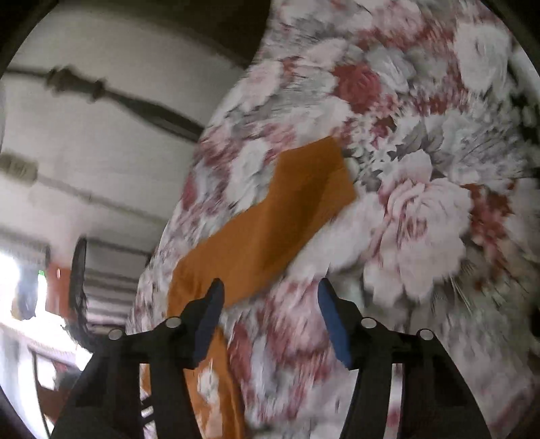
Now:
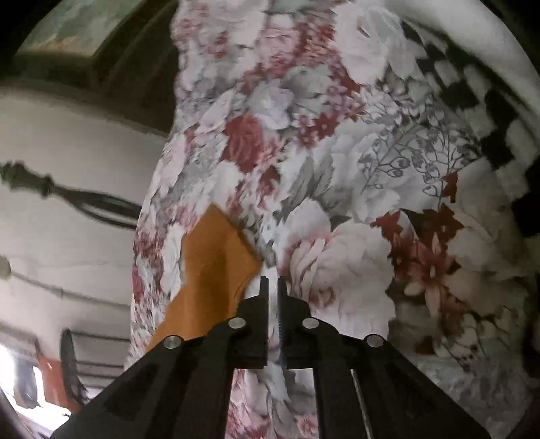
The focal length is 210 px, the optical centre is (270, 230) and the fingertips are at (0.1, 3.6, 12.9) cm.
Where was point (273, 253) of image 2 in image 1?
[378, 180]
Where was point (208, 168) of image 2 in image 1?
[311, 97]
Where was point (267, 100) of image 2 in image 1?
[389, 63]
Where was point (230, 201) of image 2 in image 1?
[337, 131]
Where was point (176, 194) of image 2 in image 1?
[263, 112]
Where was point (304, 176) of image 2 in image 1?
[417, 134]
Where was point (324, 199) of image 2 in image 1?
[434, 156]
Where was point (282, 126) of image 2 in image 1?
[403, 90]
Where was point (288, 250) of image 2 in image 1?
[396, 182]
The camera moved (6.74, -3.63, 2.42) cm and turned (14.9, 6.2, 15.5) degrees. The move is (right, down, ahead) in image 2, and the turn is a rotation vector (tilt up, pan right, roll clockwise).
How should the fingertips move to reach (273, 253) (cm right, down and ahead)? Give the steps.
Match in image 1: (378, 180)
Lens distortion: too large to triangulate
Depth: about 15.8 cm
Right of the camera = (x - centre x) * depth / focal length = (273 - 270) * 15.8 / 210 = 0.2 cm
Down from the camera = (y - centre y) * depth / focal length = (253 - 230) * 15.8 / 210 = 1.7 cm
From the fingertips = (right, down, depth) - fingertips = (0.2, 1.7, 15.8) - (0.1, 3.6, 12.9) = (0.1, -1.9, 2.9) cm
Would closing now pinch that exact spot? no
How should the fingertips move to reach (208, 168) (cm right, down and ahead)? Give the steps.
Match in image 1: (311, 97)
Lens distortion: too large to triangulate
Depth: about 24.9 cm
Right of the camera: about -7.9 cm
Down from the camera: about -7.9 cm
From the fingertips = (right, down, depth) - fingertips = (-7.9, -7.9, 24.9) - (0.1, 3.6, 12.9) = (-8.0, -11.5, 12.0) cm
Would closing now pinch that exact spot? no
